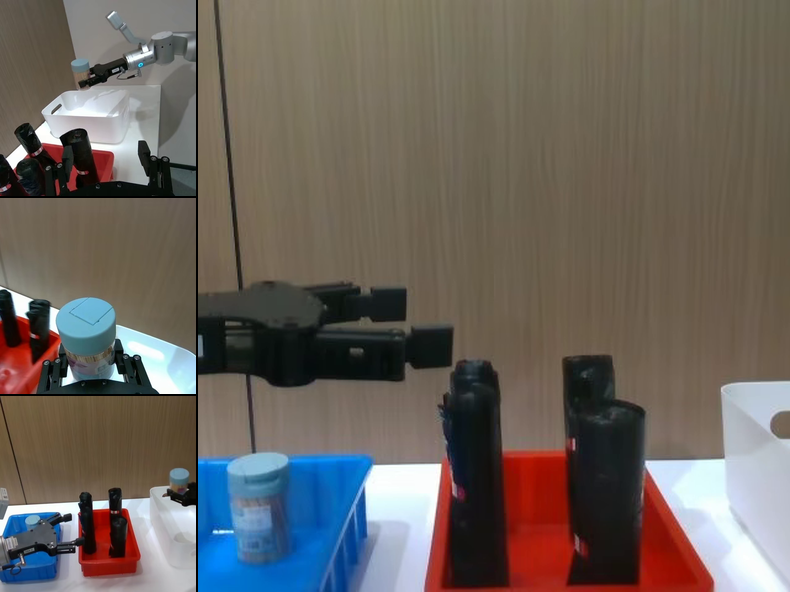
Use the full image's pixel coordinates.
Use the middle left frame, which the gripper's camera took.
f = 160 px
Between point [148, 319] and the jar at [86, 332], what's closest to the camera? The jar at [86, 332] is in front.
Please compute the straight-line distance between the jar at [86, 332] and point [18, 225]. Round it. About 51 centimeters.
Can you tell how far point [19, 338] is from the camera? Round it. Its depth is about 42 centimeters.
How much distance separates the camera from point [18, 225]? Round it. About 49 centimeters.
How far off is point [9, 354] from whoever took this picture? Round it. Its depth is about 40 centimeters.
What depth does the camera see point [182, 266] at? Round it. Depth: 36 centimeters.
